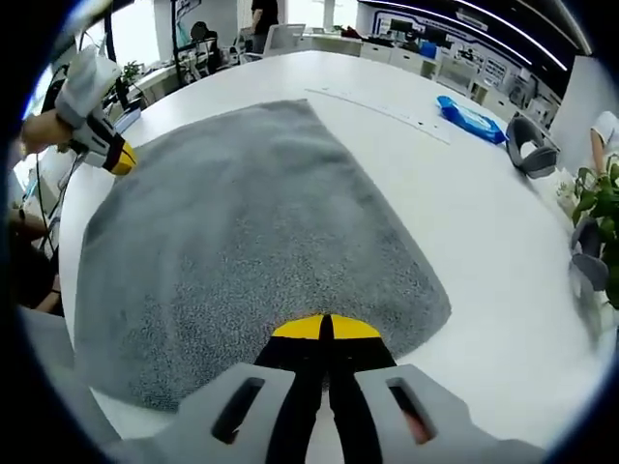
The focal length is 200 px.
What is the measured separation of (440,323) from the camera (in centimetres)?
11.5

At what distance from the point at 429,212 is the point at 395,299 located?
0.326 feet

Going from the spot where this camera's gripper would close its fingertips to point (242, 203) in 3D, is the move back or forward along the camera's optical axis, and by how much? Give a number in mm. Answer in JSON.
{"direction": "forward", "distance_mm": 32}

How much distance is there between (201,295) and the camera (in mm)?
116

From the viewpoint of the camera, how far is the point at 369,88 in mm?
380

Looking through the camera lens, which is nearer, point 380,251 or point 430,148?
point 380,251

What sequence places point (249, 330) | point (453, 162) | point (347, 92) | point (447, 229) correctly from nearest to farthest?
point (249, 330) < point (447, 229) < point (453, 162) < point (347, 92)

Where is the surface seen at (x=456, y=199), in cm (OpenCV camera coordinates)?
(15.1, -2.9, 19.1)

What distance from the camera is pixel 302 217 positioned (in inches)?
6.11

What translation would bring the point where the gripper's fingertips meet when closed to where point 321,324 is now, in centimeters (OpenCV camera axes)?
(-1.1, -0.5, -3.3)

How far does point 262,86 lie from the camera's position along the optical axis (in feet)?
1.180

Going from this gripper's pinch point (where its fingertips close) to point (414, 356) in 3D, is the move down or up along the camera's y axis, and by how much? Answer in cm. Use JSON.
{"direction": "down", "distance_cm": 3.3}

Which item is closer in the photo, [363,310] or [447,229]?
[363,310]

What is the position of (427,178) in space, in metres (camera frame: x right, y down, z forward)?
(0.121, -0.053, 0.205)

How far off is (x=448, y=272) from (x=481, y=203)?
12.2 centimetres

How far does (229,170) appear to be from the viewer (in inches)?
7.28

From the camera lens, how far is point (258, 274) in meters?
0.129

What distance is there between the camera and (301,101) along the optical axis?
0.296 metres

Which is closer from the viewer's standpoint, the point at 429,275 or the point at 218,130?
the point at 429,275

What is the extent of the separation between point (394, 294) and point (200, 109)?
0.424 m

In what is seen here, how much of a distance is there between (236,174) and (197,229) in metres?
0.067

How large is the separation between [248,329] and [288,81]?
0.475 m

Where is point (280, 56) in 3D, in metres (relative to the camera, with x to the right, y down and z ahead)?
(-0.173, -0.717, 0.637)

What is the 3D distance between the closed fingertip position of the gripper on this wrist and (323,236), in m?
0.052

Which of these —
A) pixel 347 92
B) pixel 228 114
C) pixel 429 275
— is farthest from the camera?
pixel 347 92

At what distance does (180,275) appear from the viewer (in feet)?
0.400

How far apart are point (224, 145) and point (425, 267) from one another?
24.2cm
